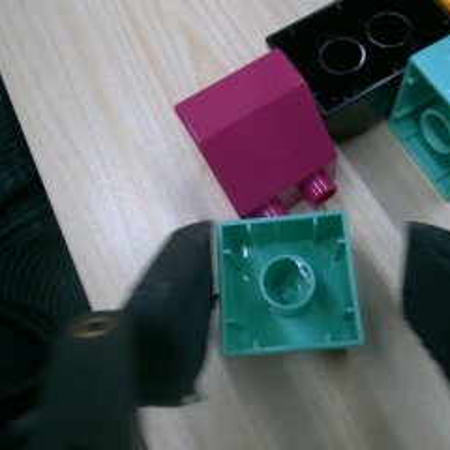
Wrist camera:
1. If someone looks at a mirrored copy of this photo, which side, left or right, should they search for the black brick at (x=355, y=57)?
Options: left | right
left
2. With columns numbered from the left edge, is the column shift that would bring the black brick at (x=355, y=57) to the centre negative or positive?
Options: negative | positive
negative
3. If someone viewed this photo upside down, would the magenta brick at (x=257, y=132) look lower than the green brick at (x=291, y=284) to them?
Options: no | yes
yes
